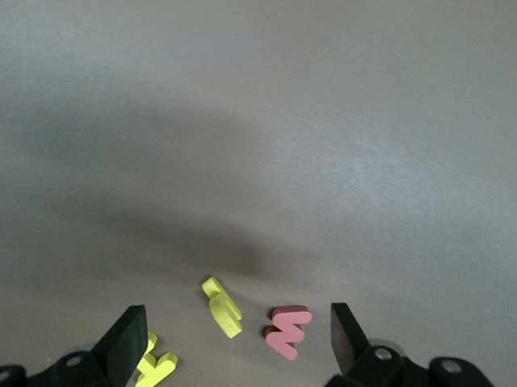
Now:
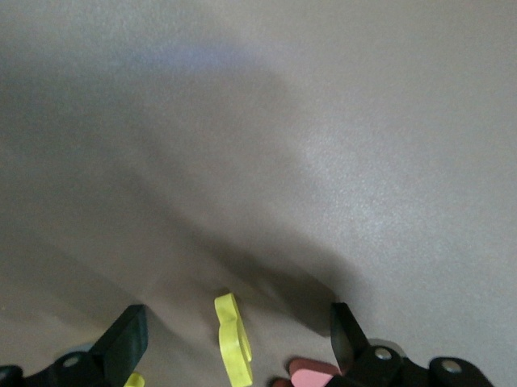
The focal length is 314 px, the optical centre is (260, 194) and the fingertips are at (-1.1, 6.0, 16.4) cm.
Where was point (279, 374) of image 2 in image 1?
[265, 323]
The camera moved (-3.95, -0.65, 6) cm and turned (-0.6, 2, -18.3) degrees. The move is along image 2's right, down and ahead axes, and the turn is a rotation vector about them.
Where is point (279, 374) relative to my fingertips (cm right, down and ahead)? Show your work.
In image 1: (265, 323)
Lens distortion: small
With the camera's turn undone = (265, 323) rotated by (0.6, -2, 18.3) degrees = (214, 313)
Disparity in x = 214 − 279 = -65 px
Pixels from centre = 214 − 260 = -46 px
Depth = (focal length × move right − pixels from centre × move ahead) / disparity = (314 × (-3.95) − (-46) × 6) / (-65) = (-1240.3 − (-276)) / (-65) = -964.3 / (-65) = 14.8 cm
Right of the camera = (x − centre x) × depth / focal length = (279 − 260) × 14.8 / 314 = 0.9 cm
Down from the camera = (y − centre y) × depth / focal length = (374 − 194) × 14.8 / 314 = 8.5 cm
From the fingertips = (right, down, depth) − fingertips = (0.9, 8.5, 14.8) − (-1.1, 6.0, 16.4) = (2.0, 2.5, -1.6) cm
Between the fingers? no
